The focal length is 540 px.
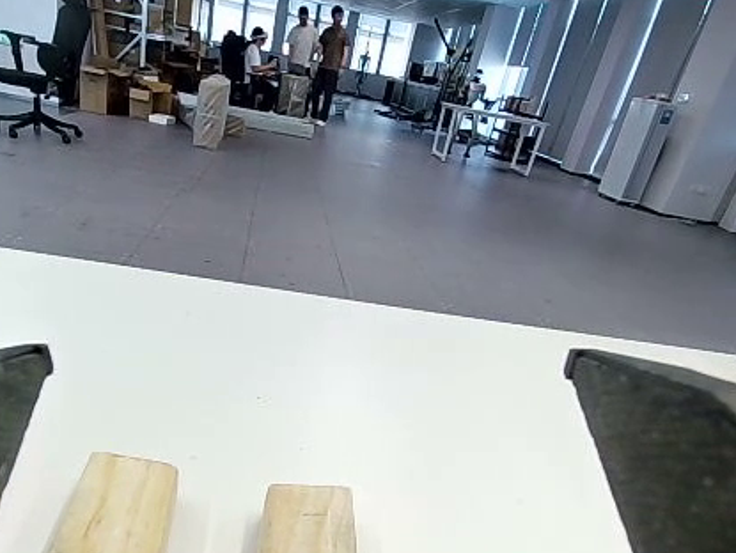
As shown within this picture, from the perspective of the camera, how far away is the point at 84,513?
0.170 meters

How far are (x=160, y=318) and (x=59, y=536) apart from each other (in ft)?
0.666

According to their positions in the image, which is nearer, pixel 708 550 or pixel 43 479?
pixel 708 550

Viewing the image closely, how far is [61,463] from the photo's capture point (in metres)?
0.211

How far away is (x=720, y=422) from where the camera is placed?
0.215 ft

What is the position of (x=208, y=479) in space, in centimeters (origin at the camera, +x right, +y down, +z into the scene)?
(-7.0, 8.9, 22.4)

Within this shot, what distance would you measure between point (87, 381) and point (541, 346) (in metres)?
0.354

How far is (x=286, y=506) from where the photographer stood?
0.654 feet

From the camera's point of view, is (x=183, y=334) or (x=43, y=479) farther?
(x=183, y=334)

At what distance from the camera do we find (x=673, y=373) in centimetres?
7.9

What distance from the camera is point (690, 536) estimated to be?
68 mm

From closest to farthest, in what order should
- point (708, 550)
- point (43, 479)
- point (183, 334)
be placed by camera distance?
1. point (708, 550)
2. point (43, 479)
3. point (183, 334)

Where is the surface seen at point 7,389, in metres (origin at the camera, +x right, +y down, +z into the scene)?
(-0.056, 0.017, 0.078)

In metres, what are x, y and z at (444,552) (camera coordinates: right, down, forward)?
(0.032, 0.117, 0.222)

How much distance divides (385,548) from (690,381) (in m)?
0.177

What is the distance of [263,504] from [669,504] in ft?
0.600

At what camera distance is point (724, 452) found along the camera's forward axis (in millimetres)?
64

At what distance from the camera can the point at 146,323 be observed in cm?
33.9

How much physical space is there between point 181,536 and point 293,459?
70 millimetres

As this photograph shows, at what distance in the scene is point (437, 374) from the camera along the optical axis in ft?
1.215

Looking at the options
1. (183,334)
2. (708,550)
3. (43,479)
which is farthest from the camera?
(183,334)

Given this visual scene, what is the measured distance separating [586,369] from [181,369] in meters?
0.255
